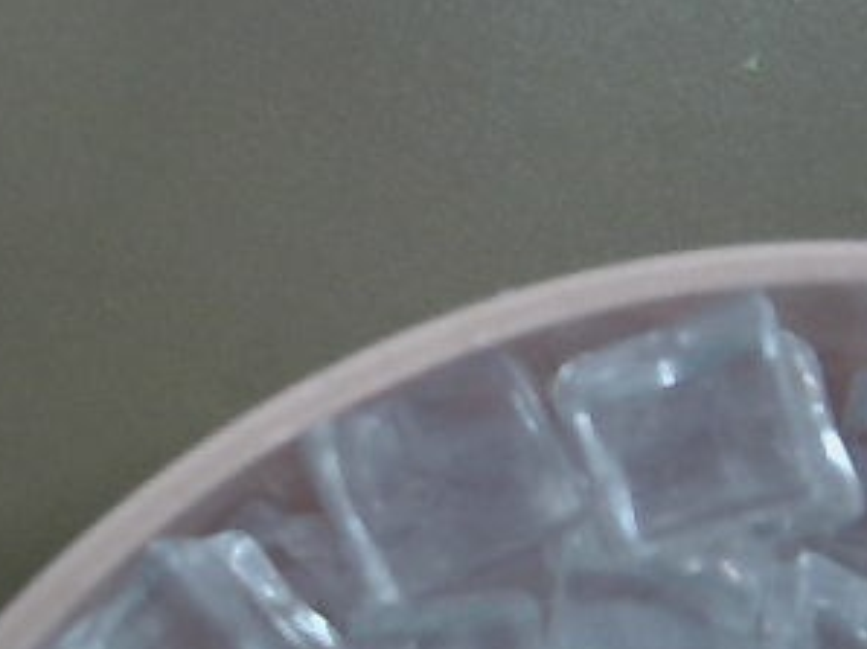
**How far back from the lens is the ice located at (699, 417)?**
Roughly 16.6 cm from the viewpoint.

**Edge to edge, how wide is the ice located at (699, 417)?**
It measures about 3.1 cm.

